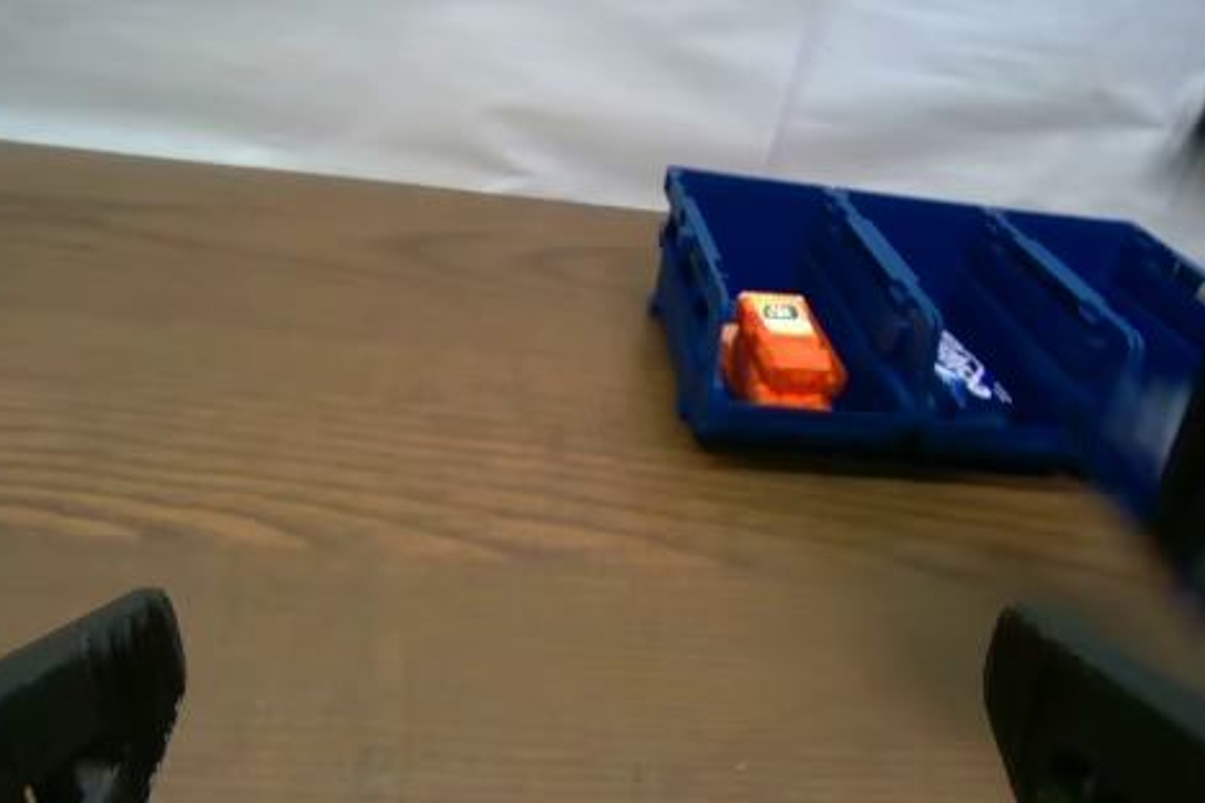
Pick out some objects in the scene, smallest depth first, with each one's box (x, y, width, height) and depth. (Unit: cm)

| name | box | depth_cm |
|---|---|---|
| orange toy car | [721, 291, 126, 118] | 38.4 |
| blue and white packet | [932, 329, 80, 93] | 41.6 |

